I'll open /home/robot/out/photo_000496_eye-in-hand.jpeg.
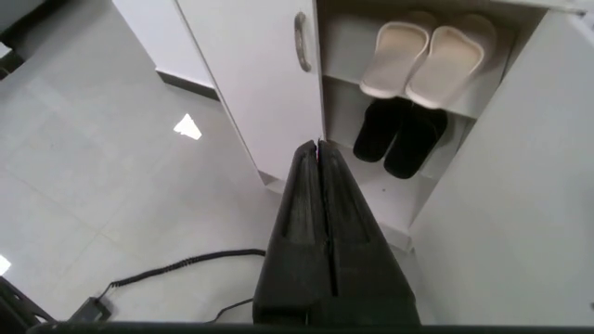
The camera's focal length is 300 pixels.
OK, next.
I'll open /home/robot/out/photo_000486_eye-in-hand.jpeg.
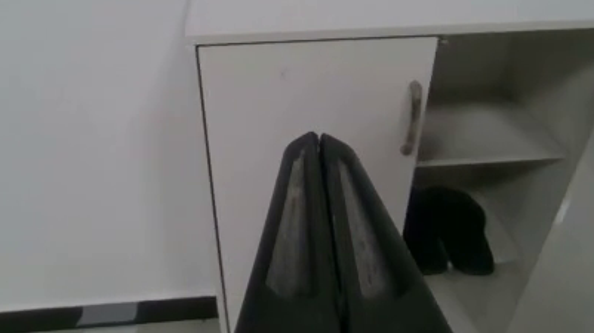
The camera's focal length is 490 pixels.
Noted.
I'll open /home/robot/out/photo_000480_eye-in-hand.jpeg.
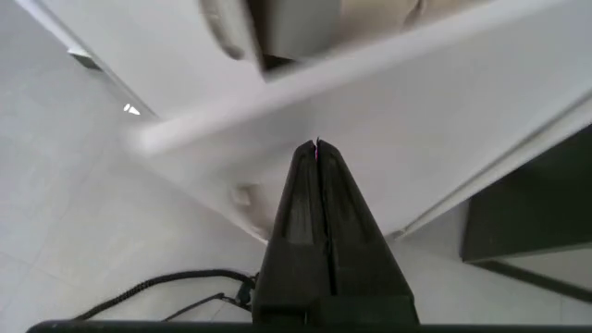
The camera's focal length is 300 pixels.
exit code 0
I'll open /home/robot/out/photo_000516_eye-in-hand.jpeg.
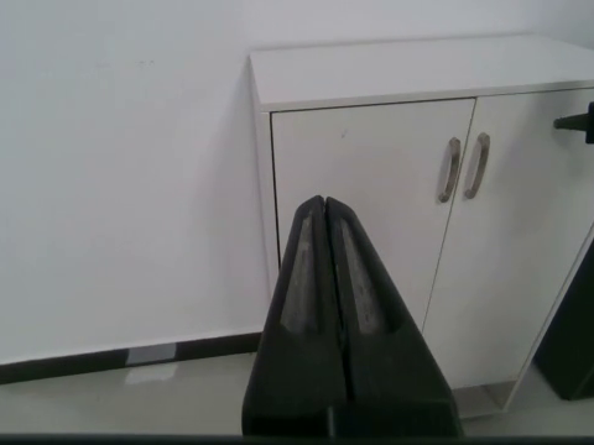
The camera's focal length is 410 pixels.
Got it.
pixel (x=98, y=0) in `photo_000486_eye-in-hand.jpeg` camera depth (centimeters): 62
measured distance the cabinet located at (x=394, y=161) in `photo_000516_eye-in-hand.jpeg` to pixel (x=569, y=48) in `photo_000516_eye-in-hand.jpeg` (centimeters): 34
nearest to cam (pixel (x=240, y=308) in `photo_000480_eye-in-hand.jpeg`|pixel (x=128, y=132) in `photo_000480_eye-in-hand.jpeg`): pixel (x=240, y=308) in `photo_000480_eye-in-hand.jpeg`
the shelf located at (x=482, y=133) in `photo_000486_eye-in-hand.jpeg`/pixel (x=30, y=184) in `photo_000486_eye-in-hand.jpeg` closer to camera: shelf located at (x=482, y=133) in `photo_000486_eye-in-hand.jpeg`
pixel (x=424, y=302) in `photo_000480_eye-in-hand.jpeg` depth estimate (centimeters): 72
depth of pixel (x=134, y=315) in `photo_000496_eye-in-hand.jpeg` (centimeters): 87
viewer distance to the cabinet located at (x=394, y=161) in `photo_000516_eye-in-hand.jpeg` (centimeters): 47
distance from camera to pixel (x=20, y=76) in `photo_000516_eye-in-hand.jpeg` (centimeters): 57
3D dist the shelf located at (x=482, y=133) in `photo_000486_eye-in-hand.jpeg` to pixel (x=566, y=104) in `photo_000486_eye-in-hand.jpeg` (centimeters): 11
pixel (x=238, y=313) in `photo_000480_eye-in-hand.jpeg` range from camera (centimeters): 72
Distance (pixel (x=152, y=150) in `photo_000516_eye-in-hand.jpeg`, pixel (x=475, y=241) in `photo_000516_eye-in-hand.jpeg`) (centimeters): 52
